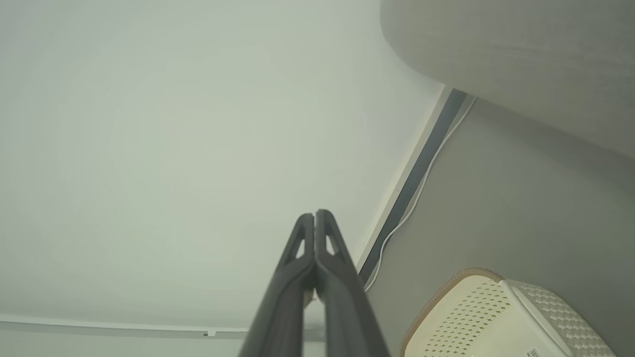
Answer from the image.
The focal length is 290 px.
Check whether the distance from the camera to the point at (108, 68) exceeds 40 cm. Yes
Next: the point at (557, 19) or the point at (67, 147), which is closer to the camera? point at (557, 19)
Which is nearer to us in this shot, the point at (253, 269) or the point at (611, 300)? point at (611, 300)
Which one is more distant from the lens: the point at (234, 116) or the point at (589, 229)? point at (234, 116)
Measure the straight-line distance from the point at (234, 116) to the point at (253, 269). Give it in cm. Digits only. 47.0
